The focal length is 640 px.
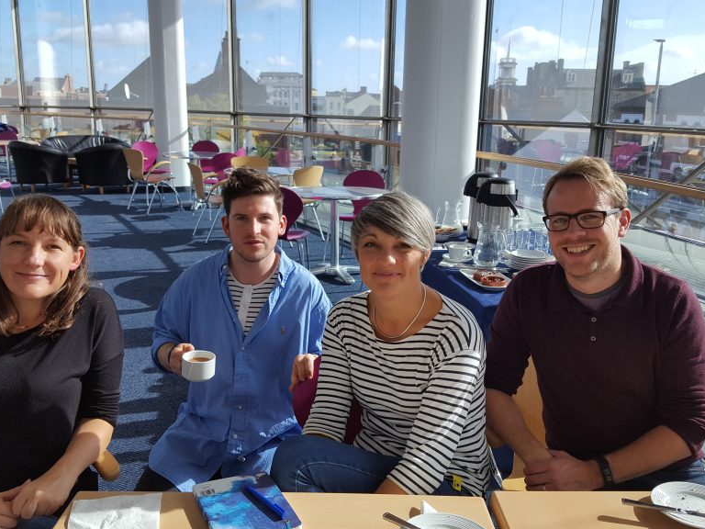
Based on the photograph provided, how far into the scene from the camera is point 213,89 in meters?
12.0

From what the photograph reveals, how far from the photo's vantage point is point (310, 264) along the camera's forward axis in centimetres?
643

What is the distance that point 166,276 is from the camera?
5818mm

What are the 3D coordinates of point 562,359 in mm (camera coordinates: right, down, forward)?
(567, 257, 1742)

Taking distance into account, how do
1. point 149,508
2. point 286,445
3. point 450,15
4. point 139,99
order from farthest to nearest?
point 139,99 > point 450,15 > point 286,445 > point 149,508

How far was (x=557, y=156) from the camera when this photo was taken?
7.41 meters

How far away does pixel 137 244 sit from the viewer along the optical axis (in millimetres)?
7151

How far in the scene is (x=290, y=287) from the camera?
2008mm

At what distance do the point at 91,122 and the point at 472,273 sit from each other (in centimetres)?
1345

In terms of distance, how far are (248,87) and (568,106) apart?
20.5ft

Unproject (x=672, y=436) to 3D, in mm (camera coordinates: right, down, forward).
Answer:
(819, 441, 1655)

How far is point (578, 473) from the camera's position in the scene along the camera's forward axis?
64.8 inches

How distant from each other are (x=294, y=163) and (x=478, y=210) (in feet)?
17.6

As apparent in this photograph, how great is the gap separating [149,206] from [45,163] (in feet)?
9.06

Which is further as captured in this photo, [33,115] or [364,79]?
[33,115]

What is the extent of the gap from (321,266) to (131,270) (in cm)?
181

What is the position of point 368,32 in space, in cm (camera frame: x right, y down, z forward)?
(23, -336, 929)

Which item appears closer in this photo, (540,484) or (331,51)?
(540,484)

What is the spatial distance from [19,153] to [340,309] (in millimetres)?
10378

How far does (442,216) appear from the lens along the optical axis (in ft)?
15.6

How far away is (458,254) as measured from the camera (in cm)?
325

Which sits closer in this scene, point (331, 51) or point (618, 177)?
point (618, 177)

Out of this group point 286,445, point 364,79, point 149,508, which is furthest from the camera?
point 364,79
